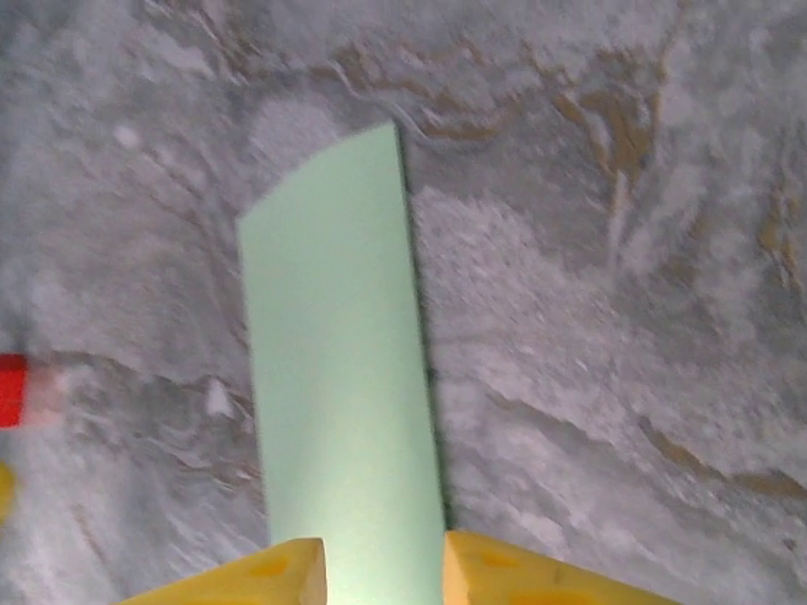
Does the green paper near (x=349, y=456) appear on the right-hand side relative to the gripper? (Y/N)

N.

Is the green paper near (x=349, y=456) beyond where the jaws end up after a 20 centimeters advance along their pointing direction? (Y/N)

N.

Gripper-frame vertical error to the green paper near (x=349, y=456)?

Down by 4.7 centimeters.

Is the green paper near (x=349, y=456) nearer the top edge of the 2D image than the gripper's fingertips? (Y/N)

Y.

